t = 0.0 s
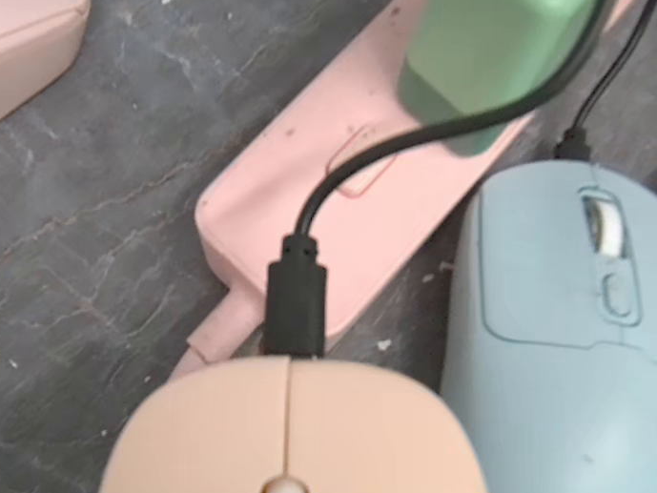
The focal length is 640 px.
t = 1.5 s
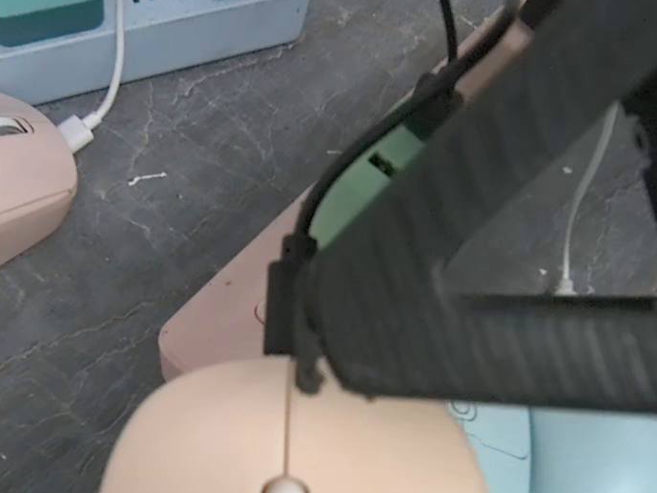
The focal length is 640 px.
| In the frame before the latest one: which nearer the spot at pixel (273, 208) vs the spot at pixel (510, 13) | spot at pixel (510, 13) |
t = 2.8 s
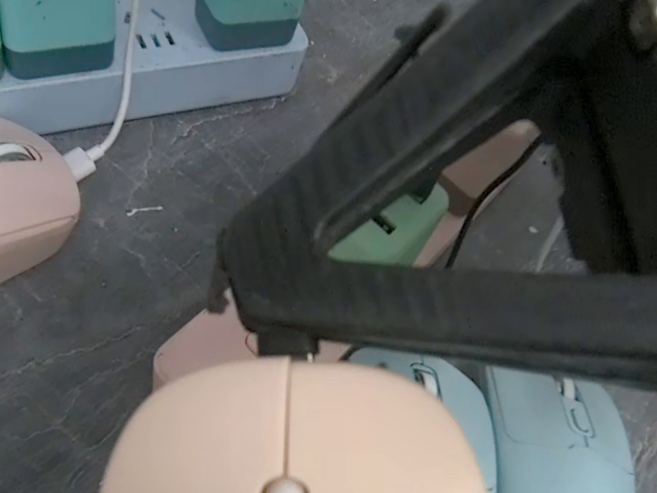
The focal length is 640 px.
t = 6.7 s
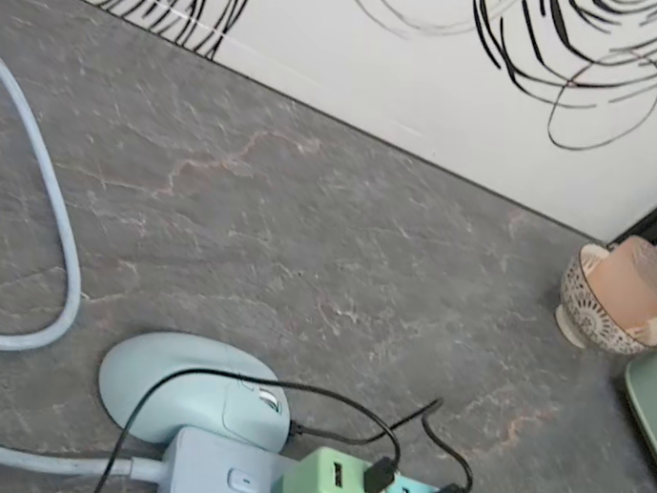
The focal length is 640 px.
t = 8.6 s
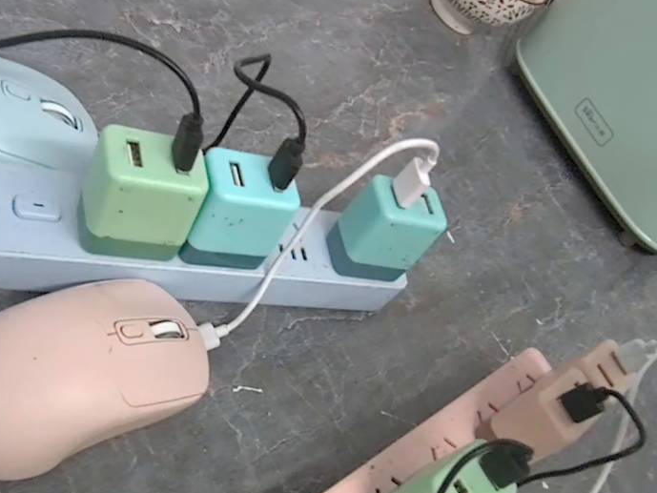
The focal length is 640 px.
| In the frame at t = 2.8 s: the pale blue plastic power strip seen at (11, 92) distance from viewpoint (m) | 0.248 |
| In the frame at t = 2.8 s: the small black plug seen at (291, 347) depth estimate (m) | 0.099 |
